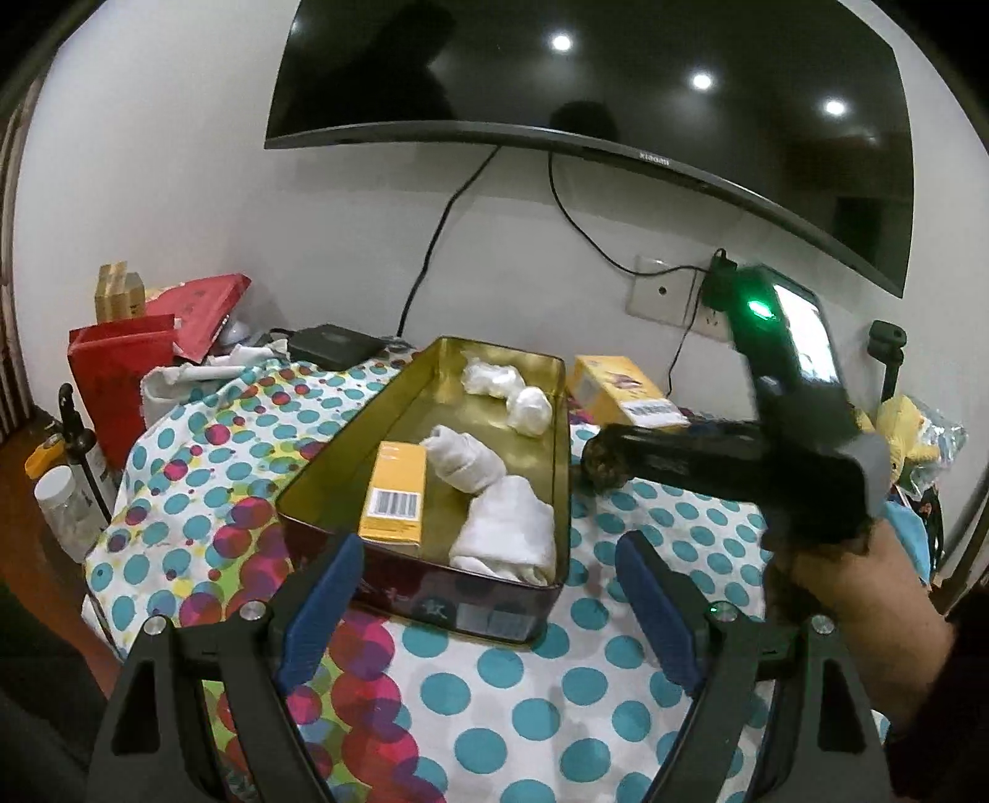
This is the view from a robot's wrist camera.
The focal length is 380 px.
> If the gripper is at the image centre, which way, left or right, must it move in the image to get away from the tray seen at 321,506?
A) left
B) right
B) right
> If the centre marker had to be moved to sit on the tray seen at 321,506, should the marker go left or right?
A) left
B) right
A) left
